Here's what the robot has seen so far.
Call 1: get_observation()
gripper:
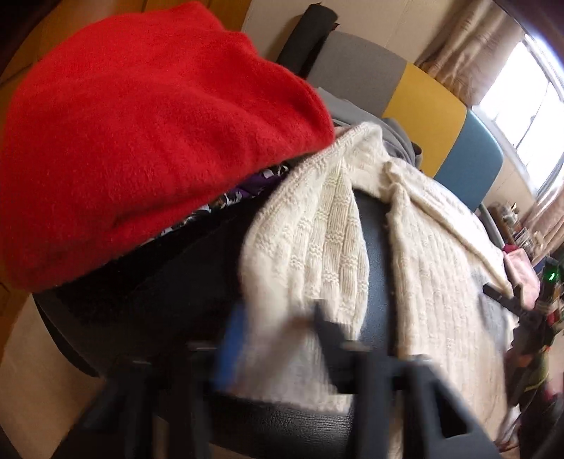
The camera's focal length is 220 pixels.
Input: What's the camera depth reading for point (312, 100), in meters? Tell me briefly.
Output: Point (312, 100) sits 0.108 metres from the camera.
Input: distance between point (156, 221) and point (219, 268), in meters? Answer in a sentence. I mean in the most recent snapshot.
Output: The direct distance between point (156, 221) and point (219, 268) works out to 0.067 metres.
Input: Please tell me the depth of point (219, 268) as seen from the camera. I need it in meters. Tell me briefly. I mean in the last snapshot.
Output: Measured from the camera, point (219, 268) is 0.142 metres away.
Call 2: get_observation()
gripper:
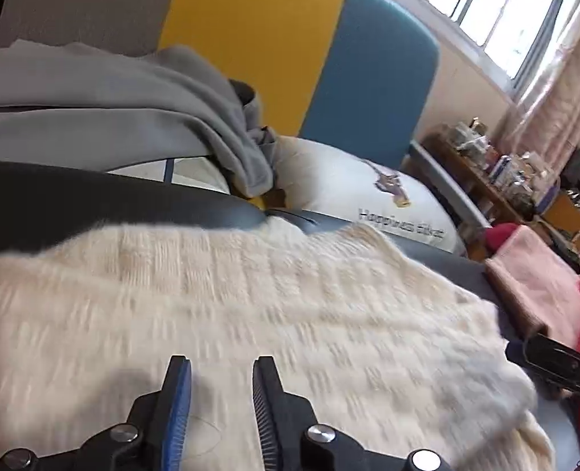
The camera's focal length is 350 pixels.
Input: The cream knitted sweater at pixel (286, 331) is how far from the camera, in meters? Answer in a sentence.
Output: Along the camera's viewing axis, the cream knitted sweater at pixel (286, 331) is 0.191 metres out.
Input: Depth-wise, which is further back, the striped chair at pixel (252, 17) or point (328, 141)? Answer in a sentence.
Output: Of the striped chair at pixel (252, 17) and point (328, 141), the one with the larger depth is point (328, 141).
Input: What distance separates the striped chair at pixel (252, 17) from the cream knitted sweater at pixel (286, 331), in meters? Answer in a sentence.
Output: As the crow flies, the striped chair at pixel (252, 17) to the cream knitted sweater at pixel (286, 331) is 0.702 metres.
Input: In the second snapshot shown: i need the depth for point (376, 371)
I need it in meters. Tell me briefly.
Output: Measured from the camera, point (376, 371) is 0.193 metres away.
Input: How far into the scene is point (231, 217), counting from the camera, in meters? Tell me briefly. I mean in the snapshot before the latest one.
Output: The depth of point (231, 217) is 0.168 metres.
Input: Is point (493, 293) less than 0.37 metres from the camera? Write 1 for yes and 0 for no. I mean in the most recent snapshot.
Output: 0
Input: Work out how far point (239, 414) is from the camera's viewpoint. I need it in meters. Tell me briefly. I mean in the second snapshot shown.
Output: From the lens, point (239, 414) is about 0.136 metres away.
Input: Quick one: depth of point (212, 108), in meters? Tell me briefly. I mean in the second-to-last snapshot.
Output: The scene depth at point (212, 108) is 0.080 metres.
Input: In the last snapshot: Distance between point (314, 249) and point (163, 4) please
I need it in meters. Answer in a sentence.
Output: The segment joining point (314, 249) and point (163, 4) has a length of 0.623 metres.
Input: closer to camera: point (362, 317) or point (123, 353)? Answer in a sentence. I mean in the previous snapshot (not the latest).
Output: When point (362, 317) and point (123, 353) are compared by distance to the camera, the closer is point (123, 353).
